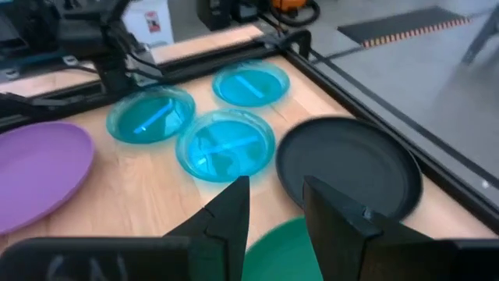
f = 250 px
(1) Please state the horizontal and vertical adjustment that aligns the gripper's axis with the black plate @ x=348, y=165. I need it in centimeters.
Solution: 14 centimeters to the right / 11 centimeters down
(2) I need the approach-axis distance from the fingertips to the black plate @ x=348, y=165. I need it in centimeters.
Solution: 24 centimeters
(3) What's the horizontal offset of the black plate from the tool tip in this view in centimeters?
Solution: 14 centimeters to the right
